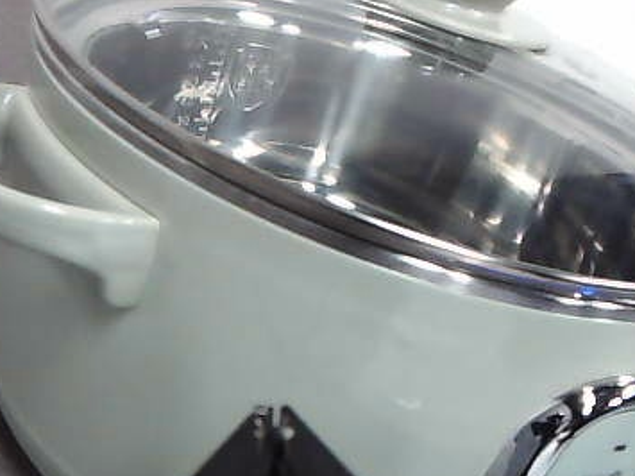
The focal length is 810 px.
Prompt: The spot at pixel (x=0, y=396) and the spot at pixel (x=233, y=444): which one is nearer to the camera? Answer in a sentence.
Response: Between the spot at pixel (x=0, y=396) and the spot at pixel (x=233, y=444), the one that comes first in depth is the spot at pixel (x=233, y=444).

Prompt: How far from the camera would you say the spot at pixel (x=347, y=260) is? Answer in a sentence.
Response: The estimated depth of the spot at pixel (x=347, y=260) from the camera is 0.172 m.

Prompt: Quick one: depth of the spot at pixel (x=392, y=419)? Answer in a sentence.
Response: The z-distance from the camera to the spot at pixel (x=392, y=419) is 0.188 m.

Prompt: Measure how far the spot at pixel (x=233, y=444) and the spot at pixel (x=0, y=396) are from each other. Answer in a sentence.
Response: Measured point to point, the spot at pixel (x=233, y=444) and the spot at pixel (x=0, y=396) are 0.164 m apart.

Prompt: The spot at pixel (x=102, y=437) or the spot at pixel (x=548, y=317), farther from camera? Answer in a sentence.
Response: Checking the spot at pixel (x=102, y=437) against the spot at pixel (x=548, y=317), the farther from the camera turns out to be the spot at pixel (x=102, y=437).

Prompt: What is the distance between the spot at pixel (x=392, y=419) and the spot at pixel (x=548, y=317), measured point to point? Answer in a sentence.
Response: Measured point to point, the spot at pixel (x=392, y=419) and the spot at pixel (x=548, y=317) are 0.042 m apart.

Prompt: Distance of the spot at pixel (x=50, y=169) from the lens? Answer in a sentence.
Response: The photo places the spot at pixel (x=50, y=169) at a depth of 0.199 m.

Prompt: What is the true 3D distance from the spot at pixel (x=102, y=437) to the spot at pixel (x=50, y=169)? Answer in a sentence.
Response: Measured in 3D, the distance from the spot at pixel (x=102, y=437) to the spot at pixel (x=50, y=169) is 0.073 m.

